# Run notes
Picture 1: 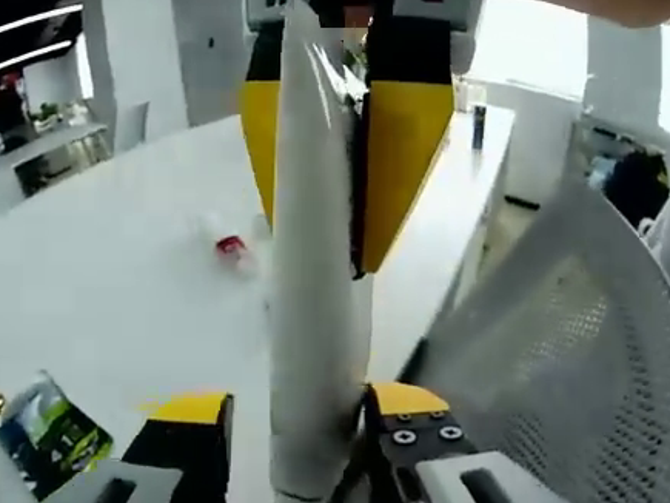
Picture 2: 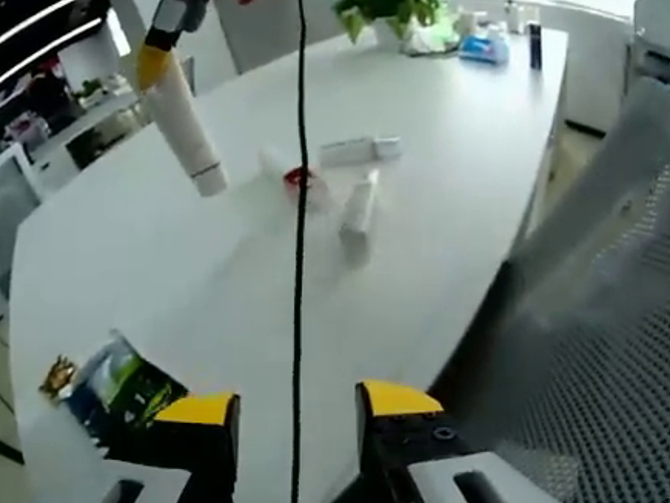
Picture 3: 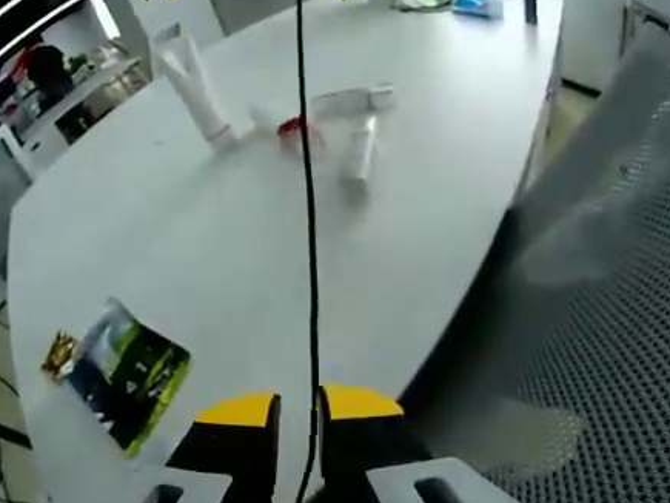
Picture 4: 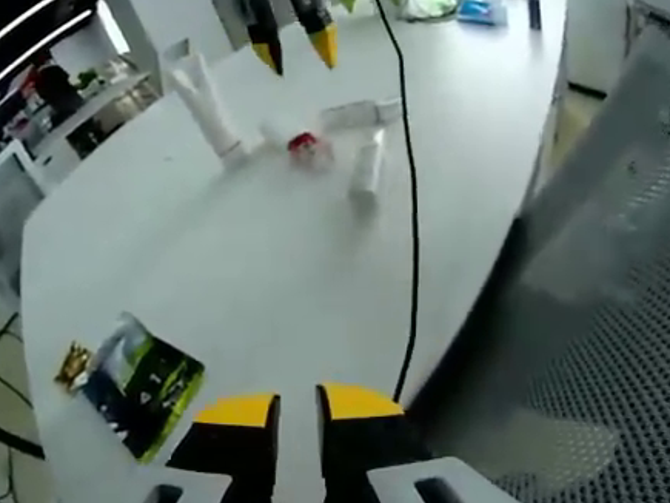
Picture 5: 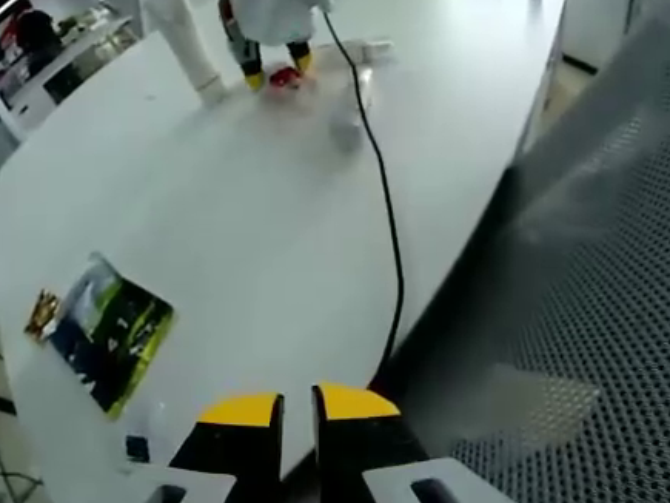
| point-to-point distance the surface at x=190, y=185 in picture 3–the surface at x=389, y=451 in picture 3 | 16.7 inches |
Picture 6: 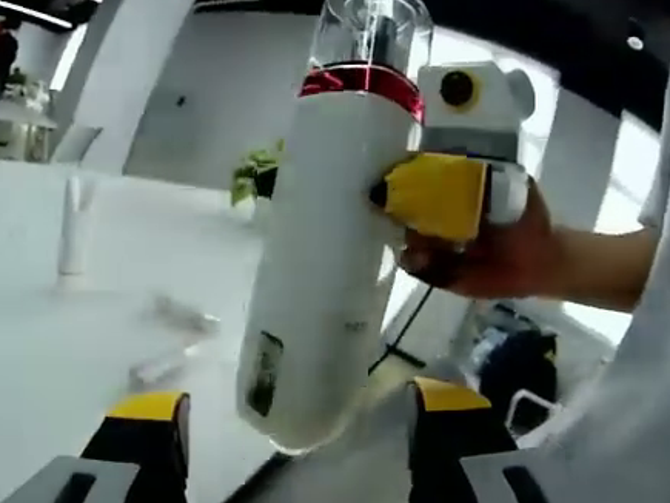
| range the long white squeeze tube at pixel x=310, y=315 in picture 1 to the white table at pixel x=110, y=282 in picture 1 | 17.9 inches |
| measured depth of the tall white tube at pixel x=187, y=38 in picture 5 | 12.2 inches |
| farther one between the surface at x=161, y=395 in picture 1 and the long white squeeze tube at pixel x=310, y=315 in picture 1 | The surface at x=161, y=395 in picture 1 |
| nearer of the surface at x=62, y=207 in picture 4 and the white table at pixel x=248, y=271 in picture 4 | The white table at pixel x=248, y=271 in picture 4 |
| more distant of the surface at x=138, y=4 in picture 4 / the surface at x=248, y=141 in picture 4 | The surface at x=138, y=4 in picture 4 |
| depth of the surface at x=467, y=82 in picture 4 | 18.6 inches |
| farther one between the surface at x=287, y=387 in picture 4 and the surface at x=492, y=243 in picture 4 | The surface at x=492, y=243 in picture 4 |
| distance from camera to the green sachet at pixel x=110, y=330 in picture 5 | 9.4 inches |
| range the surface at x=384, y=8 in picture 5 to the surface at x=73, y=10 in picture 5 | 223.7 inches |
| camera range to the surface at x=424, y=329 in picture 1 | 13.3 inches |
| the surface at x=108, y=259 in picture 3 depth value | 14.1 inches |
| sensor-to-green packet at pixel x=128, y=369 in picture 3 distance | 9.9 inches |
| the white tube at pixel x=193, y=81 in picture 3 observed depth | 13.8 inches |
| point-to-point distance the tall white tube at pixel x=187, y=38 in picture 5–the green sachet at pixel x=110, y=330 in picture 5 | 13.7 inches |
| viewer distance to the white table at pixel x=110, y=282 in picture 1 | 15.5 inches |
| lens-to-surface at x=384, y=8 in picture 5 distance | 20.3 inches |
